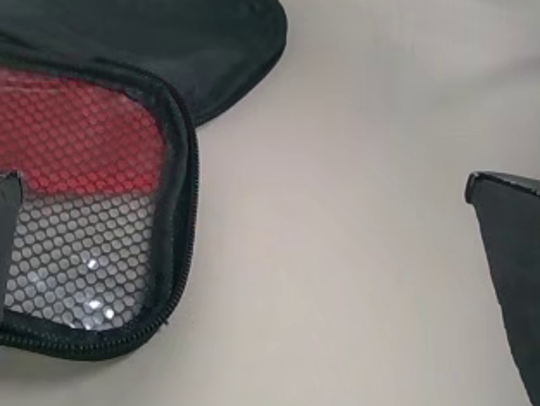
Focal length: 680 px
Along the viewing direction, how far away is the spot at (180, 132)?
roughly 257 mm
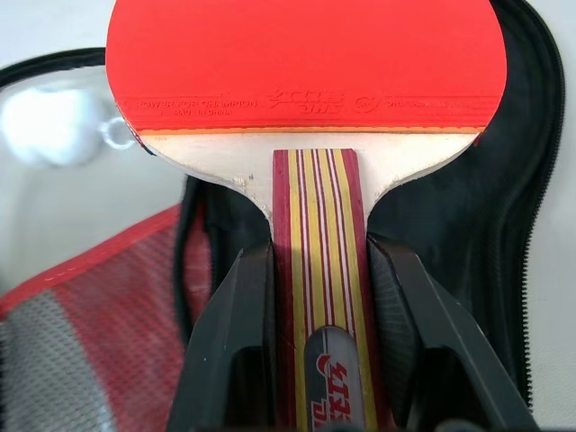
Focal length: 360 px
Along the viewing direction, how far away is the spot at (279, 30)?
roughly 119 mm
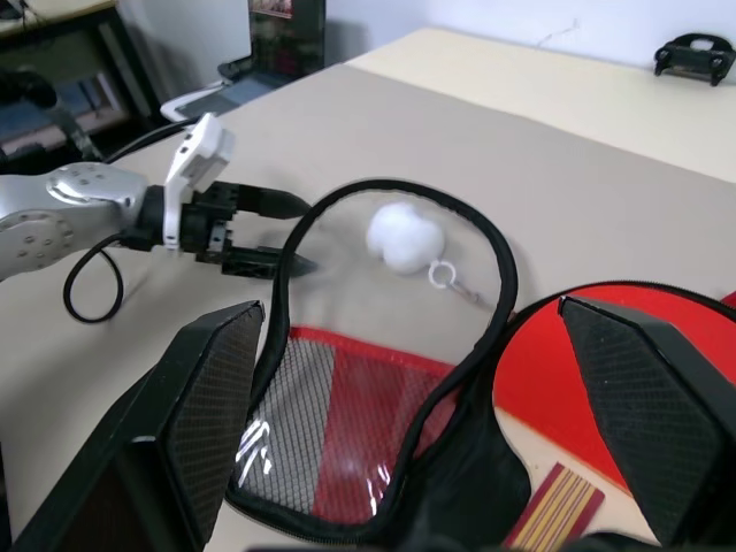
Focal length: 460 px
Along the viewing direction, how far away is the white pompom @ (405, 238)?
roughly 365 mm
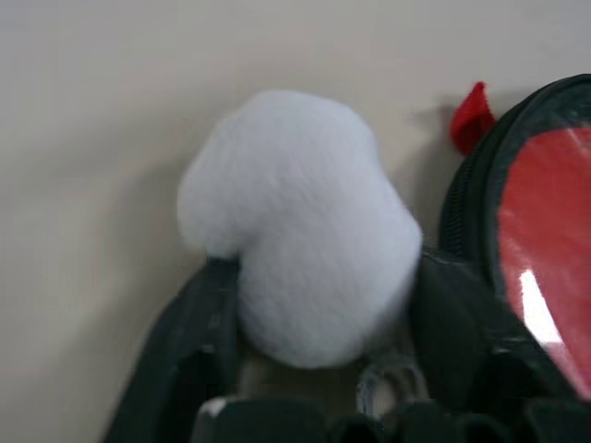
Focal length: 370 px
Along the viewing direction, how far away is the white fluffy ball @ (296, 230)?
roughly 77 mm
